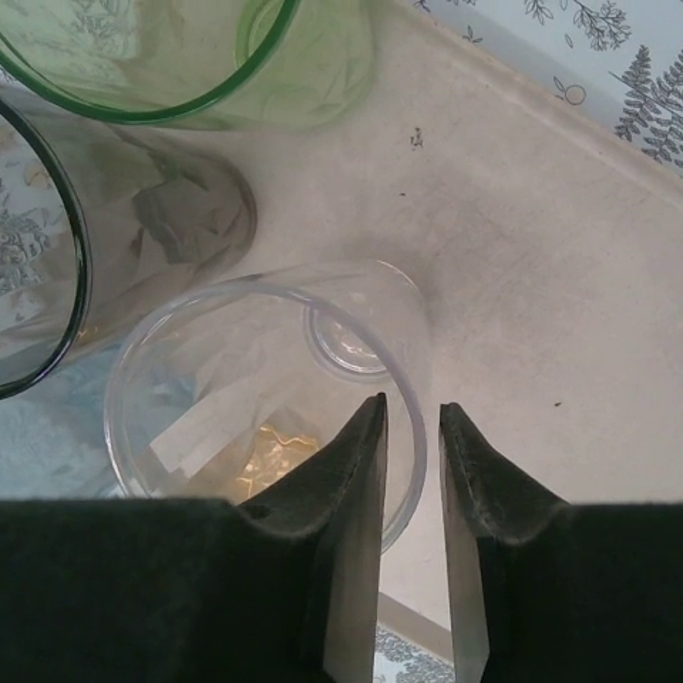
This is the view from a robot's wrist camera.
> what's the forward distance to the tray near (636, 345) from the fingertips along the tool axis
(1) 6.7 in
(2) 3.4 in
2
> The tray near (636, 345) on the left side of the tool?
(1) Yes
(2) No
2
